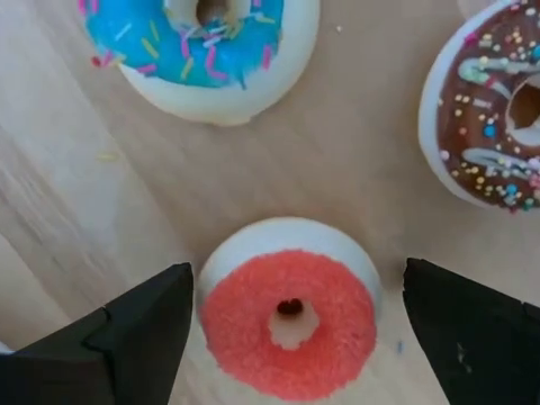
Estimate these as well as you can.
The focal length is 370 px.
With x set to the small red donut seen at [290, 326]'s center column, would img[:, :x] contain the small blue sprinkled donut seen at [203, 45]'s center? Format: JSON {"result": "yes"}
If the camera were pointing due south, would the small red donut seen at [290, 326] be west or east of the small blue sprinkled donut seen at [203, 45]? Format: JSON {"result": "west"}
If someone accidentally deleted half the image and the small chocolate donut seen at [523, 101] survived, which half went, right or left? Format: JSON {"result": "left"}
